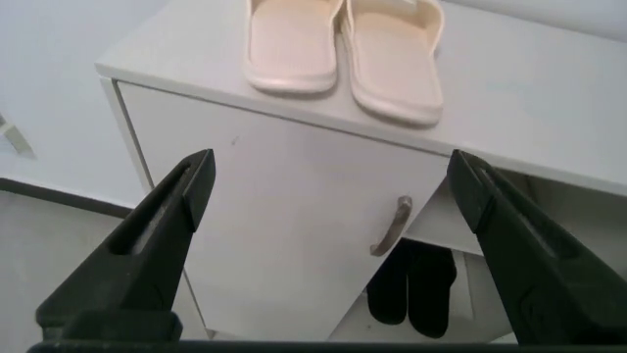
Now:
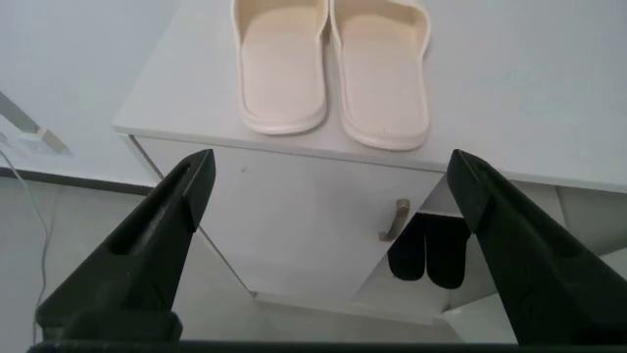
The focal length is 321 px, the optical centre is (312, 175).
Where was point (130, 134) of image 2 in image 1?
[114, 78]
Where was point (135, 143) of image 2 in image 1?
[117, 93]
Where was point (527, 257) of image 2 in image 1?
on the gripper
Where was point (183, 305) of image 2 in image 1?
hidden
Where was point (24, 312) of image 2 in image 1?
out of view
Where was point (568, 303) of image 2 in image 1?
on the gripper
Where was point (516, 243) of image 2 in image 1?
on the gripper
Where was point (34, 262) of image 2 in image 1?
out of view
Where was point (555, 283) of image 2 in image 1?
on the gripper
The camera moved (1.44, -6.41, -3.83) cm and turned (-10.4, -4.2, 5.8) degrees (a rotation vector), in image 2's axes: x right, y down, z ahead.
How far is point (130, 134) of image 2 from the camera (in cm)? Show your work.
Same point in image 1: (114, 78)
Lens distortion: small
With the camera's turn undone = (114, 78) rotated by (10.4, 4.2, -5.8) degrees = (121, 37)
Parallax in y = 37 - 134 = -97 px
Pixels from centre = 37 - 175 = -138 px
Depth = (focal length × move down - pixels from centre × move ahead) / parallax = (321 × (-6.41) - (-138) × (-3.83)) / (-97) = (-2057.61 - 528.54) / (-97) = -2586.15 / (-97) = 26.7 cm
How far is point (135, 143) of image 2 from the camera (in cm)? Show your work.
Same point in image 1: (117, 93)
Lens distortion: small
With the camera's turn undone = (117, 93) rotated by (10.4, 4.2, -5.8) degrees = (127, 52)
Parallax in y = 52 - 143 = -91 px
Pixels from centre = 52 - 175 = -123 px
Depth = (focal length × move down - pixels from centre × move ahead) / parallax = (321 × (-6.41) - (-123) × (-3.83)) / (-91) = (-2057.61 - 471.09) / (-91) = -2528.7 / (-91) = 27.8 cm
